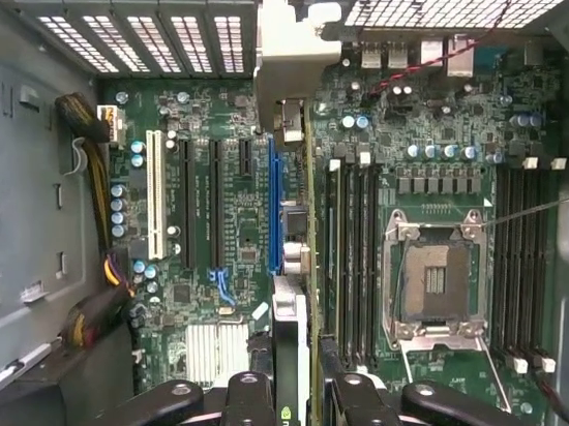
lens-to-empty processor socket near x=436, y=279 distance: 29.6 centimeters
depth reading for the spot at x=135, y=336: 28.2 centimeters
depth reading for the gpu near x=289, y=330: 13.2 centimeters
farther from lens, the spot at x=173, y=342 or the spot at x=37, y=32: the spot at x=173, y=342
the spot at x=208, y=151 depth value: 28.2 centimeters
